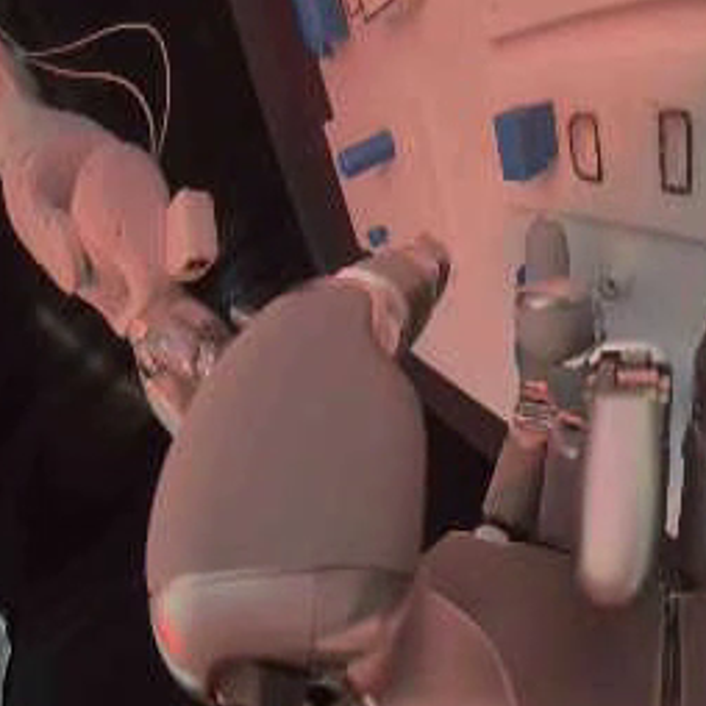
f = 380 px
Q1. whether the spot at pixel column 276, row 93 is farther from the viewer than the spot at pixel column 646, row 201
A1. Yes

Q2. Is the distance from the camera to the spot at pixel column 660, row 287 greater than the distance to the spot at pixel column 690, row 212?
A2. Yes

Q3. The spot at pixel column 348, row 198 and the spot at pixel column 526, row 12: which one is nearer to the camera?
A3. spot at pixel column 526, row 12

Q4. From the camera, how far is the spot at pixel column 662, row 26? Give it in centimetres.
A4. 7.0

